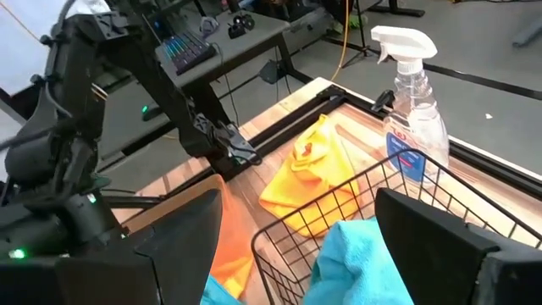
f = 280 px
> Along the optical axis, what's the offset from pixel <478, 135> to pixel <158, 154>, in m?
From the viewpoint, pixel <158, 154> is farther than pixel <478, 135> by approximately 1.09 m.
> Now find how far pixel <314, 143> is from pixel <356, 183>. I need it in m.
The distance from pixel <356, 183> to pixel <314, 143> is 0.14 m.
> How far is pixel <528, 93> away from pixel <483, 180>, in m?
distance from pixel <528, 93> to pixel <483, 180> is roughly 1.76 m
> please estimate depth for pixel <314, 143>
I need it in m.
From the viewpoint of this photo, pixel <314, 143> is 0.63 m away.
